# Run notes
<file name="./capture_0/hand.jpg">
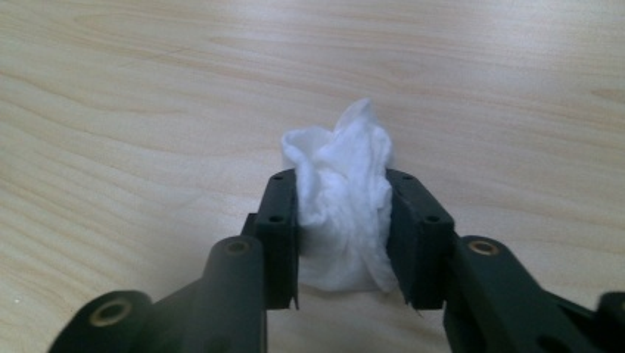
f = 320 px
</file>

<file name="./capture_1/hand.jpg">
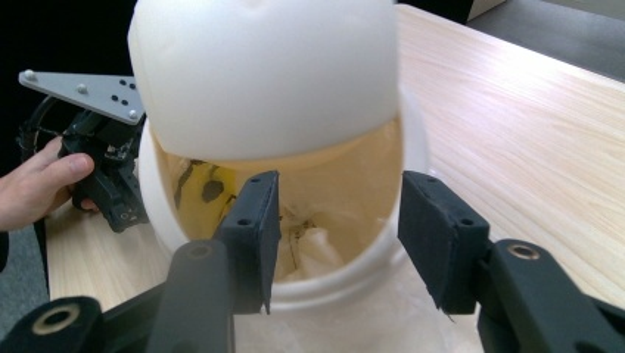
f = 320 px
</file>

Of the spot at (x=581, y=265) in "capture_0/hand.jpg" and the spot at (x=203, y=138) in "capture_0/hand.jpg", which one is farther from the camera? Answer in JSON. {"estimate": "spot at (x=203, y=138) in \"capture_0/hand.jpg\""}
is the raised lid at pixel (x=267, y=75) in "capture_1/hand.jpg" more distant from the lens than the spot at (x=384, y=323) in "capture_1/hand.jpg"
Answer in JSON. {"estimate": false}
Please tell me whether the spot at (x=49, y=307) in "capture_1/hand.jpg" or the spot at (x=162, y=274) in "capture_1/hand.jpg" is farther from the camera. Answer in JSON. {"estimate": "spot at (x=162, y=274) in \"capture_1/hand.jpg\""}
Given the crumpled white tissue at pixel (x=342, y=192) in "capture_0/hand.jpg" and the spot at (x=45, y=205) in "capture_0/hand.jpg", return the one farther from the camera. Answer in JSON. {"estimate": "spot at (x=45, y=205) in \"capture_0/hand.jpg\""}
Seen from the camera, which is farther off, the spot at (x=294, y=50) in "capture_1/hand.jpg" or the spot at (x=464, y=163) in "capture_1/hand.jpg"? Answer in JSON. {"estimate": "spot at (x=464, y=163) in \"capture_1/hand.jpg\""}
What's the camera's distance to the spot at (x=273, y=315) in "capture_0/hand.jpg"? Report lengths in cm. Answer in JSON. {"estimate_cm": 11.0}
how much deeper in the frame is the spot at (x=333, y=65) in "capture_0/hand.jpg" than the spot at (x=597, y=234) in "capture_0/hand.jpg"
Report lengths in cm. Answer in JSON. {"estimate_cm": 4.6}
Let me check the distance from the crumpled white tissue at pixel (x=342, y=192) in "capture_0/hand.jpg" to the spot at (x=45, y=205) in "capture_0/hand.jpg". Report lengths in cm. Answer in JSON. {"estimate_cm": 13.7}
